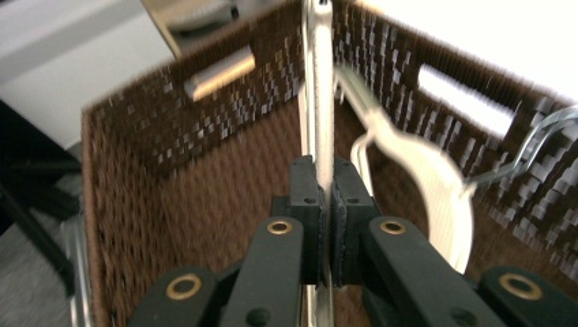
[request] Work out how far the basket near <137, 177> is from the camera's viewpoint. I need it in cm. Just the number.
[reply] 28.6
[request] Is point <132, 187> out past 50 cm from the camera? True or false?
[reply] false
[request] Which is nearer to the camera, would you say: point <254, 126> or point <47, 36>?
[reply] point <254, 126>
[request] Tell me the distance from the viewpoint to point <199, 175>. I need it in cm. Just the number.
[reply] 33.7
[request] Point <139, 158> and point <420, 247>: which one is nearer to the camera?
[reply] point <420, 247>
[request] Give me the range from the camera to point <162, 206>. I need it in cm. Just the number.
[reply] 31.9
